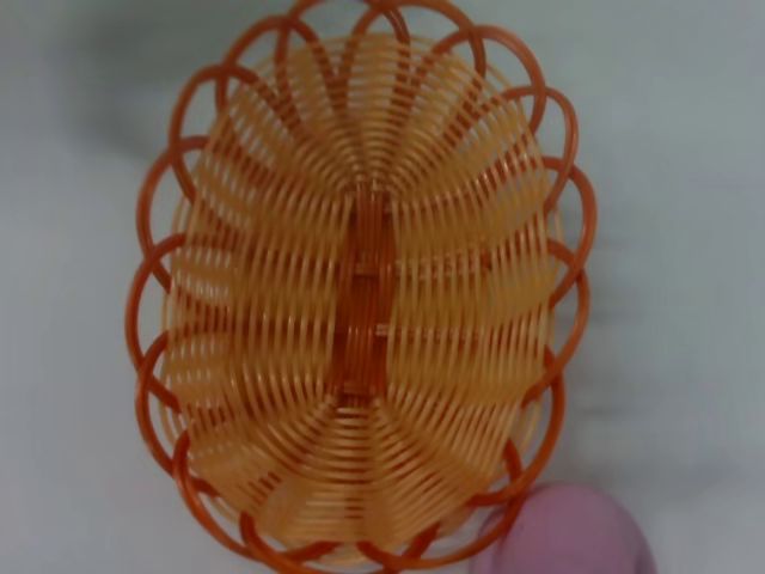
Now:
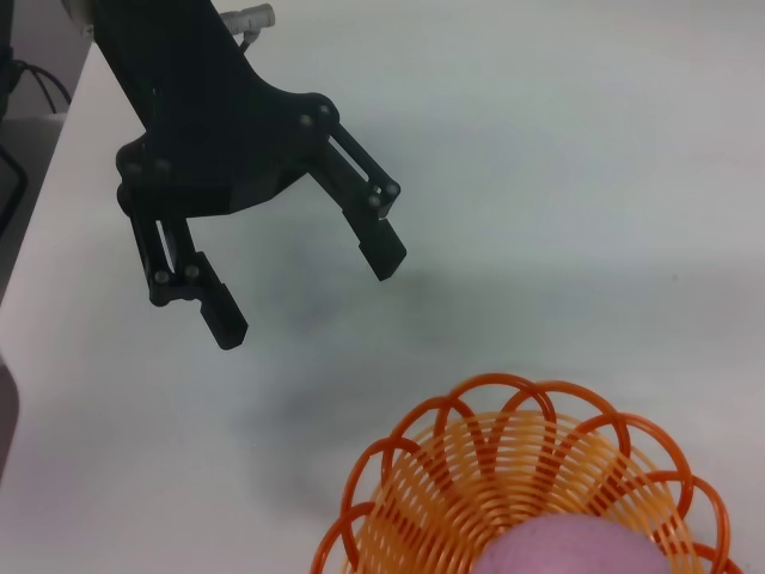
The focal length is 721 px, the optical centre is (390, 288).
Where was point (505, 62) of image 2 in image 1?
out of view
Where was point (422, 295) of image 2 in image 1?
out of view
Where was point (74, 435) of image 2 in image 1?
out of view
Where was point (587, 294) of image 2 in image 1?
out of view
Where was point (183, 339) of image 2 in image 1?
out of view
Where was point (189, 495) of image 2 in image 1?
[7, 120]
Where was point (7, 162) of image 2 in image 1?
out of view
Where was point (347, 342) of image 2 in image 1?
out of view
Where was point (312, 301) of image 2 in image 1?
out of view
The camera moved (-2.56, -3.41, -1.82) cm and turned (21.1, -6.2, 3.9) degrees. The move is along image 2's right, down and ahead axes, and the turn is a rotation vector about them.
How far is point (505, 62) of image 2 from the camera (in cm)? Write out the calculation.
Same point in image 1: out of view, so can't triangulate
Depth ≈ 50.7 cm
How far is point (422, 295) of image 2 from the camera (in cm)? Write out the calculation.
Same point in image 1: out of view, so can't triangulate
Depth ≈ 35.7 cm
